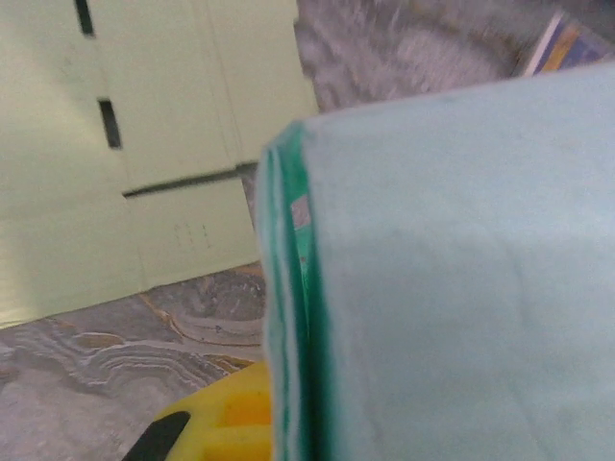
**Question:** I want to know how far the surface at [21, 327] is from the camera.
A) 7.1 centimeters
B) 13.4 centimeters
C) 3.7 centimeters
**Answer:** B

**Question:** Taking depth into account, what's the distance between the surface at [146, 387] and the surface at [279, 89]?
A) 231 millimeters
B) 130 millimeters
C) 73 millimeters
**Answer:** B

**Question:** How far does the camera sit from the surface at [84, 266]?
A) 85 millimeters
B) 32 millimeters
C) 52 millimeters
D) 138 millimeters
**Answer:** D

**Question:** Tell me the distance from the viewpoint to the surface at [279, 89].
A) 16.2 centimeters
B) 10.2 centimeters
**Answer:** A

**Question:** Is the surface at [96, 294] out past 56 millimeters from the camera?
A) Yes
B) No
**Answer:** A

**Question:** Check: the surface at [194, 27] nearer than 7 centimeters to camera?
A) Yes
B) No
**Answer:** B

